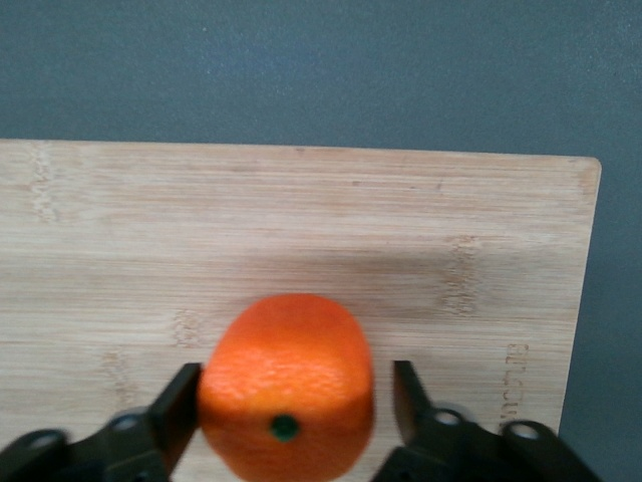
Q1. How far back from the lens is the spot at pixel [57, 358]? In cm, please.
A1. 18.2 cm

Q2. Along the viewing direction, how far away is the spot at pixel [379, 147]? In cm, please.
A2. 17.5 cm

Q3. Compute the depth of the spot at pixel [482, 213] in camera coordinates. In cm, please.
A3. 16.6 cm

Q4. How far does the spot at pixel [498, 280] sit from the spot at pixel [301, 84]? In cm, please.
A4. 12.2 cm

Q5. Depth-wise, how much farther is the spot at pixel [567, 420] than the spot at pixel [498, 280]? In cm, please.
A5. 3.0 cm

Q6. In this picture, how far from the camera is the spot at pixel [144, 293]? In cm, please.
A6. 17.5 cm

Q7. Tell me how far into the scene the spot at pixel [301, 84] sits, measured from the camera. In cm, please.
A7. 17.0 cm

